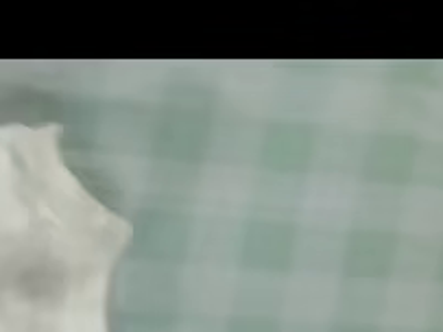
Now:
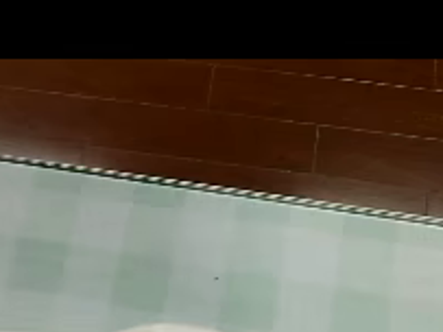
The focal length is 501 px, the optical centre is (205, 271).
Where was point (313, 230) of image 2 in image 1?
out of view
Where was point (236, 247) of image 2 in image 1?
out of view
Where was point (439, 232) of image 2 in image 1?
out of view
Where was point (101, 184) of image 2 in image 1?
out of view
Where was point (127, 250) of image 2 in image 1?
out of view
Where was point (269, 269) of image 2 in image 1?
out of view
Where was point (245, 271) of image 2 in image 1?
out of view
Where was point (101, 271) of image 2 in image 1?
out of view
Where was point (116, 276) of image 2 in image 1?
out of view
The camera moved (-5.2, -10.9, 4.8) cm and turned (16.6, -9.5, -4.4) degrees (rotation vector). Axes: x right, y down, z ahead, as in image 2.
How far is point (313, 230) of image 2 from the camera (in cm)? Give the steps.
In image 1: out of view, so can't triangulate
Depth ≈ 38.3 cm
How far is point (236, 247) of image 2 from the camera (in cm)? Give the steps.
In image 1: out of view, so can't triangulate
Depth ≈ 37.9 cm
